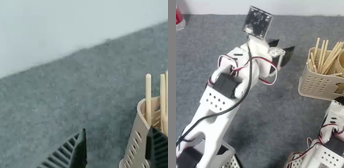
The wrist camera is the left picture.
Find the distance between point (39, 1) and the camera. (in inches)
The depth is 16.3 in.
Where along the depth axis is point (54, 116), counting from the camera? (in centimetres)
About 40.5 cm.
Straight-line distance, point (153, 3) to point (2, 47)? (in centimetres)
Best guess: 37.2 cm.
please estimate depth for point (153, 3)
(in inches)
Around 22.2 in.
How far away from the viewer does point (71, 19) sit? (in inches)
18.6 in or so.
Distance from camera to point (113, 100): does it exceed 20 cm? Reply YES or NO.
YES.
